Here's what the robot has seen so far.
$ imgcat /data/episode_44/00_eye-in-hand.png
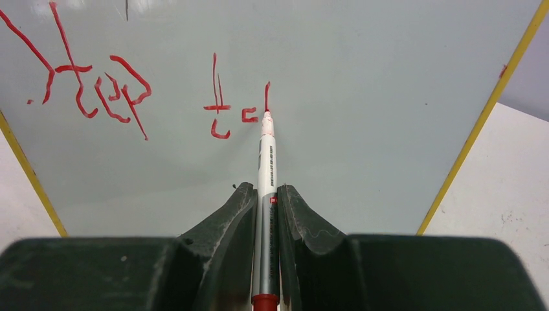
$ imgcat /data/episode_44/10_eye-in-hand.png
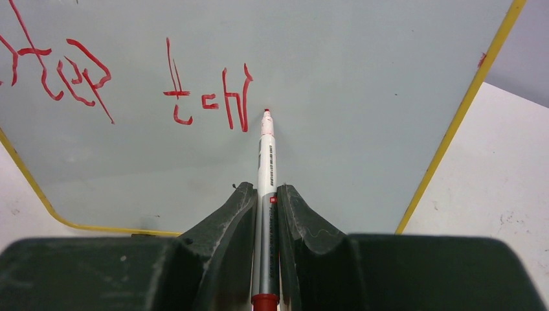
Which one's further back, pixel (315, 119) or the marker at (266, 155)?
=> pixel (315, 119)
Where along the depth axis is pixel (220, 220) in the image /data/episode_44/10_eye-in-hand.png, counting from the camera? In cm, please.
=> 9.0
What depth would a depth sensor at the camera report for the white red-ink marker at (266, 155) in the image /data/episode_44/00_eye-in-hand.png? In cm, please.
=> 16.1
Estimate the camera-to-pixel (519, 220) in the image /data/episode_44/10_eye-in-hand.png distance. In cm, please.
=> 33.7
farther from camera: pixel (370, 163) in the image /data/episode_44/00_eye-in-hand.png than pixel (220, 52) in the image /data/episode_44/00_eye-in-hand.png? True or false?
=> True.
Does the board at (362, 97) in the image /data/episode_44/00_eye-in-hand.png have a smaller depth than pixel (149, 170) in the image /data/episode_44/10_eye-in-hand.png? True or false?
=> True.
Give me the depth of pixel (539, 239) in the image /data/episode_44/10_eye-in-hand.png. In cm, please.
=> 32.5
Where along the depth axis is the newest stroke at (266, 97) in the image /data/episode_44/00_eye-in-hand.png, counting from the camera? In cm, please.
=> 19.2
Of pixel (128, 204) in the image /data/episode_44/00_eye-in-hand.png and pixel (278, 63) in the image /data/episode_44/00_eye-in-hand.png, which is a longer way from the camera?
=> pixel (128, 204) in the image /data/episode_44/00_eye-in-hand.png
